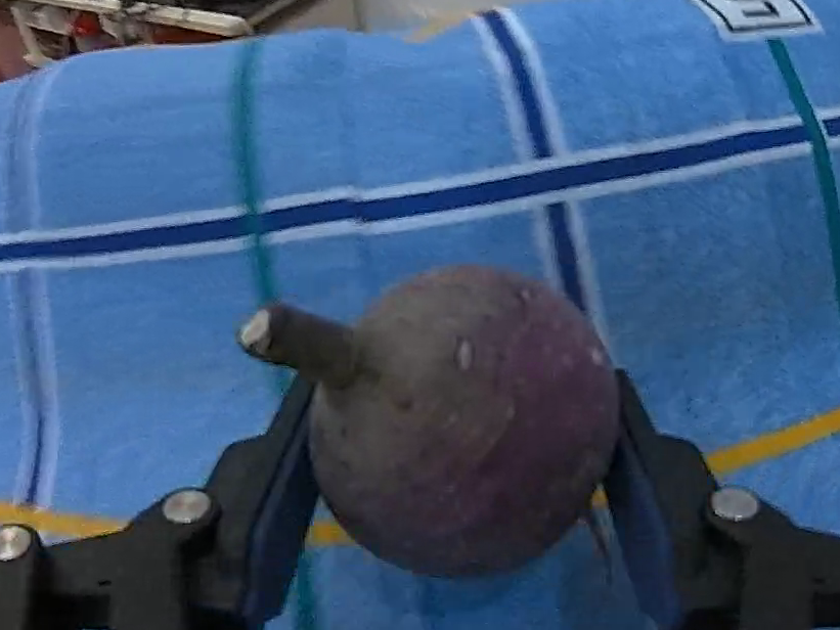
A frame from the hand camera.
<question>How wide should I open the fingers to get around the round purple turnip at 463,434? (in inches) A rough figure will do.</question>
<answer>2 in</answer>
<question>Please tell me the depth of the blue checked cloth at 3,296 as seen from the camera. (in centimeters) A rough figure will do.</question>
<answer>16 cm</answer>
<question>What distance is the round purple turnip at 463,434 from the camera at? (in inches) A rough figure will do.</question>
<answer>3 in</answer>
